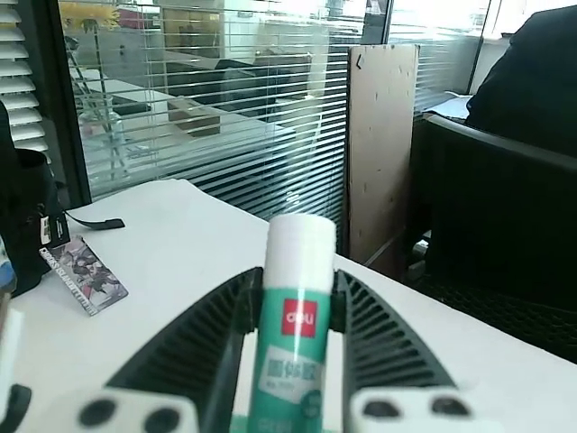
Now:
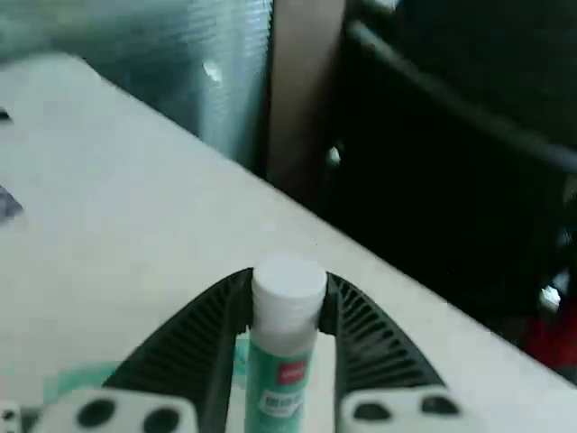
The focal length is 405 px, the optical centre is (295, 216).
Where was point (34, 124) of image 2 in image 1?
[140, 228]
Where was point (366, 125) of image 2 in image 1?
[449, 204]
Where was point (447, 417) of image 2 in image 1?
on the gripper
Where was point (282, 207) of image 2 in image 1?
[374, 285]
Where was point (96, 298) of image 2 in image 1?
hidden
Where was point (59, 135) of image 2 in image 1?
[160, 235]
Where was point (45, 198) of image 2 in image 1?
[147, 287]
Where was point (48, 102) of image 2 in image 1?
[151, 210]
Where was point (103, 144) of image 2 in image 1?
[198, 240]
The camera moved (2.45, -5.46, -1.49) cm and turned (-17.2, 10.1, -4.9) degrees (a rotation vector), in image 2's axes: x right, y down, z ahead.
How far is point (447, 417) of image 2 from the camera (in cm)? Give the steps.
In image 1: it moves with the camera, so can't triangulate
Depth ≈ 7.5 cm
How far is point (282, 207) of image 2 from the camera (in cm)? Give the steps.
In image 1: (374, 285)
Lens distortion: small
With the camera's turn undone = (374, 285) rotated by (17.2, -10.1, 4.9) degrees = (300, 165)
Disparity in y = 165 − 207 = -42 px
Pixels from centre = 165 − 216 = -51 px
Depth = (focal length × move down − pixels from centre × move ahead) ÷ disparity = (405 × (-5.46) − (-51) × (-1.49)) ÷ (-42) = (-2211.3 − 75.99) ÷ (-42) = -2287.29 ÷ (-42) = 54.5 cm
